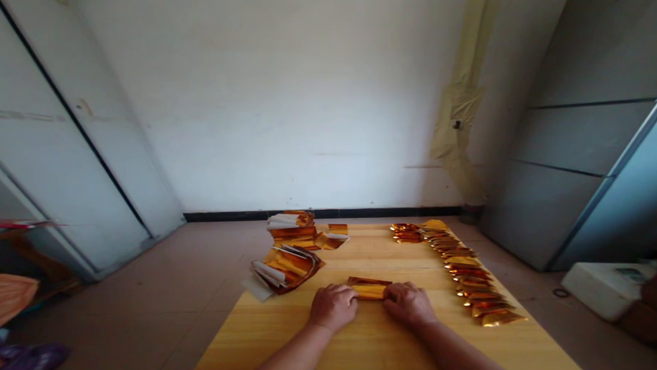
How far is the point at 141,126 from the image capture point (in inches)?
67.35

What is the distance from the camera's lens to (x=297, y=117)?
1722 mm

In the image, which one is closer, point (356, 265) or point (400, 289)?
point (400, 289)

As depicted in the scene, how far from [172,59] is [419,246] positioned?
1.890 metres

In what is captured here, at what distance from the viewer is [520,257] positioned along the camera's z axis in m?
1.218

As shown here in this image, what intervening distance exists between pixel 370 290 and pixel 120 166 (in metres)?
1.759

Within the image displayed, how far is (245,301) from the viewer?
47.2 cm

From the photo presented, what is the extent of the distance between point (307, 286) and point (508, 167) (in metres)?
1.550

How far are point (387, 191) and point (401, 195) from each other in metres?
0.132

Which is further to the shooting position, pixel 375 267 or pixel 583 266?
pixel 583 266

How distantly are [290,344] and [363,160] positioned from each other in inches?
62.77

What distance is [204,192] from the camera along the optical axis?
76.39 inches

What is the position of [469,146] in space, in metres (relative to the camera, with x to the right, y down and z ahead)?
(1.029, -0.368, 1.642)

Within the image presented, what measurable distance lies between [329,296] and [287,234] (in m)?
0.379

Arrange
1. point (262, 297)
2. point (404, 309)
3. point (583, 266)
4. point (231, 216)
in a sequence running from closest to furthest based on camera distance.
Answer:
point (404, 309)
point (262, 297)
point (583, 266)
point (231, 216)

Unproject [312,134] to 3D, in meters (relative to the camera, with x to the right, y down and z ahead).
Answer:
(-0.107, -0.471, 1.737)

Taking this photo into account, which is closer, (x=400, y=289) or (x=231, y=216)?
(x=400, y=289)

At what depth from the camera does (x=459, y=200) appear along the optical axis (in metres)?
1.814

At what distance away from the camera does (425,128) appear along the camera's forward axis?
5.256ft

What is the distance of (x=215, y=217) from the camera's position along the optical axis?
2.052 m

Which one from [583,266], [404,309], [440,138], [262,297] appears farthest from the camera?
[440,138]

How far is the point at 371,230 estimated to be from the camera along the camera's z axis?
29.49 inches

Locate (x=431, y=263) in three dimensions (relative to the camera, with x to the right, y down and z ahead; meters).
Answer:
(0.277, 0.281, 0.558)
